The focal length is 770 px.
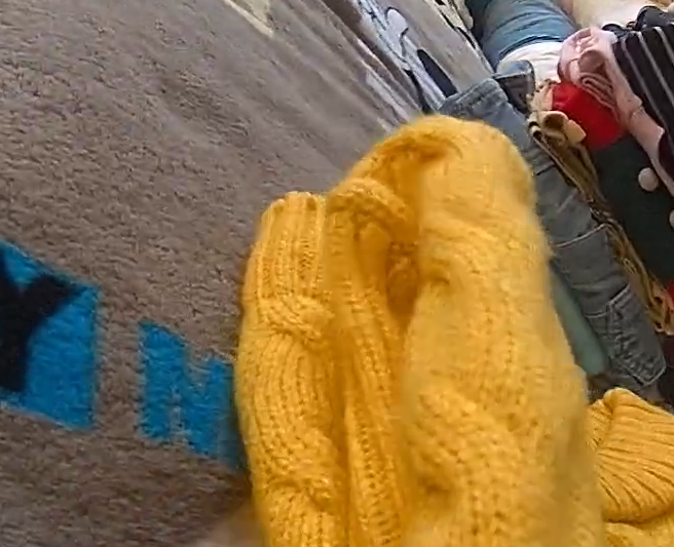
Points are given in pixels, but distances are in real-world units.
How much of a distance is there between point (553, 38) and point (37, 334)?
80.7cm

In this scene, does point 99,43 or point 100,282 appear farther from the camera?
point 99,43

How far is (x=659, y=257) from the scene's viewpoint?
1.505 feet

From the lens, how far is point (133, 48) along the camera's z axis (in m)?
0.22

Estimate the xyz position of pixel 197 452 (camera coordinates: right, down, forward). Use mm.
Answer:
(-30, 37, 158)

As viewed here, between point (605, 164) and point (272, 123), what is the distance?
0.834 ft

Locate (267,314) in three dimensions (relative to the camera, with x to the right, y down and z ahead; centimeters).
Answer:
(-1.5, 0.9, 16.6)

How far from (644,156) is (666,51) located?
68 millimetres

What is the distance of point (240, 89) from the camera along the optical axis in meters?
0.27

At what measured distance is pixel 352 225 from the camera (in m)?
0.17

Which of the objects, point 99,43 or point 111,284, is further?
point 99,43

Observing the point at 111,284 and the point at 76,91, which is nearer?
the point at 111,284

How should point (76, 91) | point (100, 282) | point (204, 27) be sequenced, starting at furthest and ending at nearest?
point (204, 27) > point (76, 91) > point (100, 282)

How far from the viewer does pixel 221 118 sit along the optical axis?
24.9 cm

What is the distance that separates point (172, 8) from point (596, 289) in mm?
311

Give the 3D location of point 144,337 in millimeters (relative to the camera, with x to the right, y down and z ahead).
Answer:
(-42, 13, 164)

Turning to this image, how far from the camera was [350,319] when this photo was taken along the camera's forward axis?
154mm

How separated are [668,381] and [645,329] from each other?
0.259ft

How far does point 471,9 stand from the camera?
0.93 meters

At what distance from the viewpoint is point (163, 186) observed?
20.0cm

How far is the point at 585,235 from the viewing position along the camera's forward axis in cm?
44.9

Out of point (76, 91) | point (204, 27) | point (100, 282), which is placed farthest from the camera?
point (204, 27)

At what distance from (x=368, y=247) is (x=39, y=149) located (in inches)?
3.13
